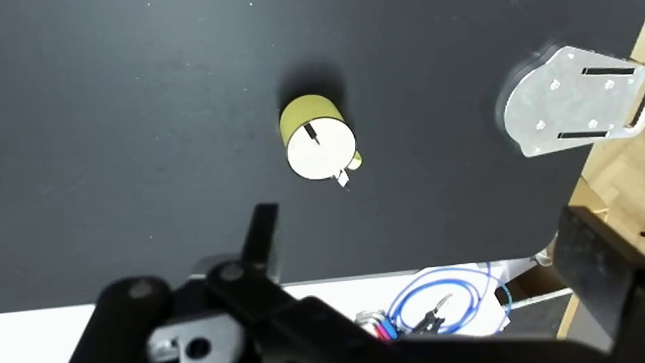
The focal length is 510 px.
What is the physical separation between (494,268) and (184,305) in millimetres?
1041

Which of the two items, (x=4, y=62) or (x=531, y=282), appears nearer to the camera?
(x=4, y=62)

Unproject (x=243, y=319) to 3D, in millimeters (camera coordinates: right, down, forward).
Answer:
(-15, 27, 102)

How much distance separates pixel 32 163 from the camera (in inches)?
26.85

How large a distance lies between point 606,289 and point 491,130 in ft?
2.43

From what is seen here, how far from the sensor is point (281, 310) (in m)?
0.10

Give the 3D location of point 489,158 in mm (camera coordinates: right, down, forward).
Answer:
(284, -40, 868)

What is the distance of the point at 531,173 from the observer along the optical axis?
91.4cm

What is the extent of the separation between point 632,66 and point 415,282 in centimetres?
53.8

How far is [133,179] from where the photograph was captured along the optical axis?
729 mm

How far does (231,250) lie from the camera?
847mm

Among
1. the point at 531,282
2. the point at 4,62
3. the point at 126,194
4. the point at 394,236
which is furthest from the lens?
the point at 531,282

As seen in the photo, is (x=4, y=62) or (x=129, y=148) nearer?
(x=4, y=62)

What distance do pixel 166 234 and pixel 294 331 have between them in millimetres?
750

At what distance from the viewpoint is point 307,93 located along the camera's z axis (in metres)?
0.72

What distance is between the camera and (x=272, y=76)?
0.69 m

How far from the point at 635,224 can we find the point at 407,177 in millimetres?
2312

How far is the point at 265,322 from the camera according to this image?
0.10m

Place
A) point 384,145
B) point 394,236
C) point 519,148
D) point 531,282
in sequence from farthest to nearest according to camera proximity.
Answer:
point 531,282, point 394,236, point 519,148, point 384,145

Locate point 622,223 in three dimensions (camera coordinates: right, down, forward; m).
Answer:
(1.516, 0.213, 2.596)

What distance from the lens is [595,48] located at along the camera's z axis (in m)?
0.79

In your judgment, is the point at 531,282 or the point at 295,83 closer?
the point at 295,83

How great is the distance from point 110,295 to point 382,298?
37.79 inches
